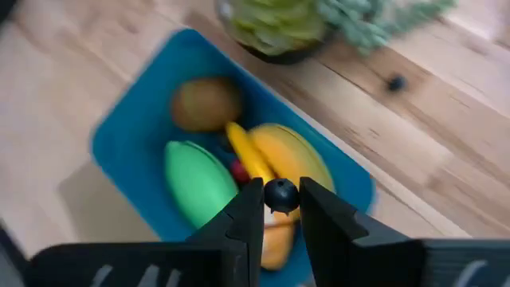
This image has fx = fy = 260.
Query: If this photo were rotated 90 degrees clockwise, would the tupperware be above or below the banana?
Result: above
Query: Cropping in from just one edge, from which edge, top or bottom, would the green pepper located at (x=196, y=185) survive longer than the brown kiwi?
Result: top
Query: If a wiper moved rightward across the whole photo, which would it pass later, the banana or the tupperware?
Result: the banana
